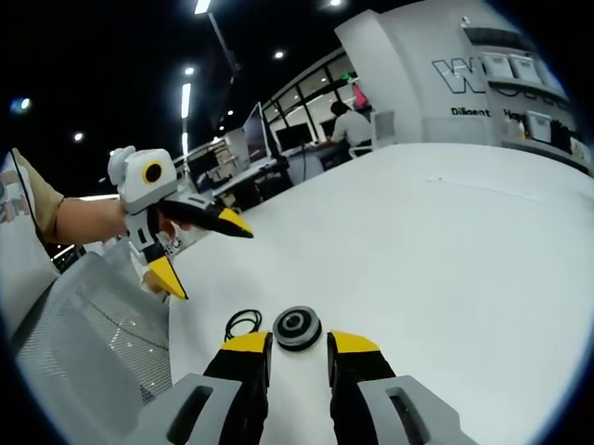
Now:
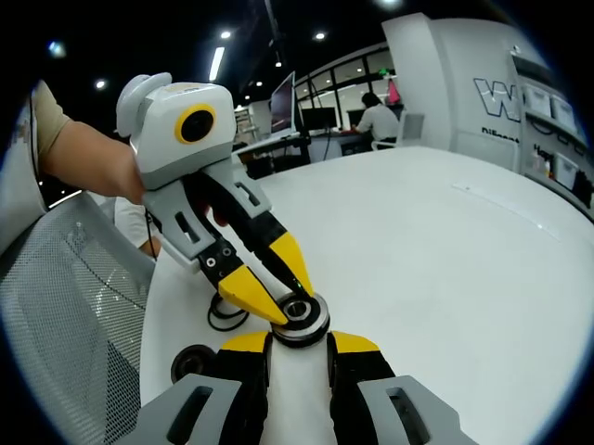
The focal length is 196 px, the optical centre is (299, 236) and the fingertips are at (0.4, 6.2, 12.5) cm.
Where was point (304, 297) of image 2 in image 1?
[298, 311]
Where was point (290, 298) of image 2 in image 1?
[286, 314]
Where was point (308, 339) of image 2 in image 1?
[306, 342]
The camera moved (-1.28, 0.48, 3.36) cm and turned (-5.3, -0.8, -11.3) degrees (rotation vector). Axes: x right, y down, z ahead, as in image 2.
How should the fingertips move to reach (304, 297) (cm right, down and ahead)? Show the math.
In image 1: (298, 311)
Lens distortion: too large to triangulate
Depth ≈ 13.4 cm
Right of the camera = (x - centre x) * depth / focal length = (304 - 299) * 13.4 / 196 = 0.3 cm
Down from the camera = (y - centre y) * depth / focal length = (297 - 236) * 13.4 / 196 = 4.2 cm
Offset = (right, down, depth) - fingertips = (0.3, 4.2, 13.4) - (0.4, 6.2, 12.5) = (-0.1, -2.0, 0.9) cm
If I closed now, would that point be between the fingertips? no
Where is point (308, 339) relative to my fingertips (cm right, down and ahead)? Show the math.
In image 1: (306, 342)
Lens distortion: too large to triangulate
Depth ≈ 11.5 cm
Right of the camera ≈ 0.6 cm
Down from the camera ≈ 6.7 cm
Offset = (right, down, depth) - fingertips = (0.6, 6.7, 11.5) - (0.4, 6.2, 12.5) = (0.2, 0.5, -1.0) cm
If I closed now, would that point be between the fingertips? yes
